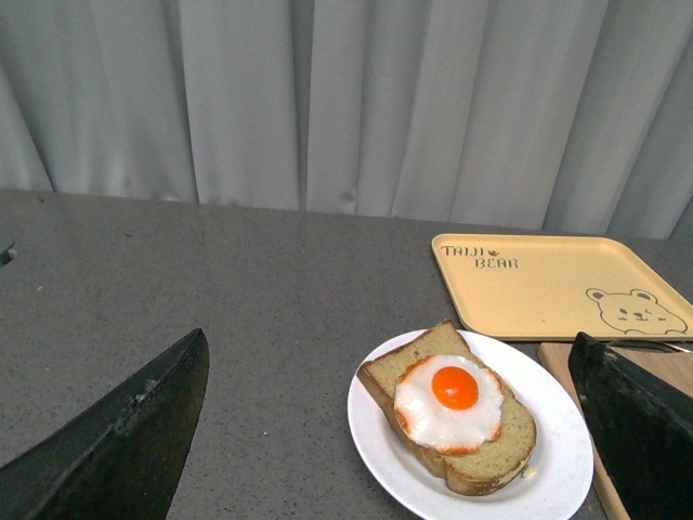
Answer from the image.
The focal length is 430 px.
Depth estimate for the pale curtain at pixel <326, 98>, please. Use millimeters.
619 mm
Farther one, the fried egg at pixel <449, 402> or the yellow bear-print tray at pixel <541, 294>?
the yellow bear-print tray
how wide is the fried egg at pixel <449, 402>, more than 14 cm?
nope
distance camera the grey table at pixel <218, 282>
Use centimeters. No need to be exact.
56 cm
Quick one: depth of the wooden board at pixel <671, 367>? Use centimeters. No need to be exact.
46 cm
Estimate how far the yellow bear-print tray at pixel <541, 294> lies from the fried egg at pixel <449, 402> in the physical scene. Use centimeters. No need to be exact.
31 cm
